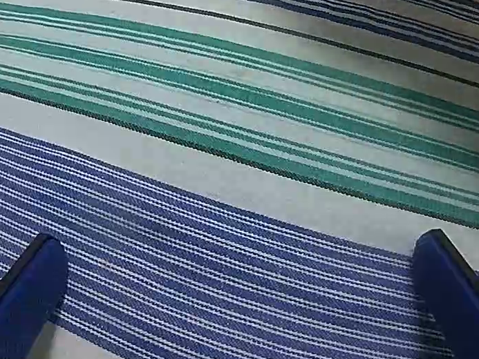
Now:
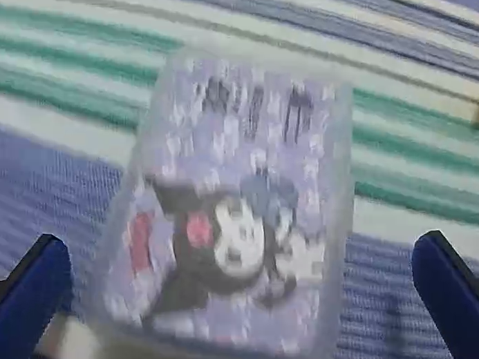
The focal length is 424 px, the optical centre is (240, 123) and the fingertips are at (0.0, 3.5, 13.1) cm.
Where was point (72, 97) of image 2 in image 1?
[90, 100]
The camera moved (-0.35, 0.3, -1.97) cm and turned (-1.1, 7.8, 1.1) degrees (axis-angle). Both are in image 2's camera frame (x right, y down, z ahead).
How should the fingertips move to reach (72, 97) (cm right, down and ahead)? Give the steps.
Match in image 1: (90, 100)
Lens distortion: too large to triangulate
Depth by eye: about 15.6 cm
Right of the camera: about -6.5 cm
Down from the camera: about -1.0 cm
Offset = (right, down, depth) - fingertips = (-6.5, -1.0, 15.6) - (0.0, 3.5, 13.1) = (-6.5, -4.5, 2.5) cm
Between the fingers? no
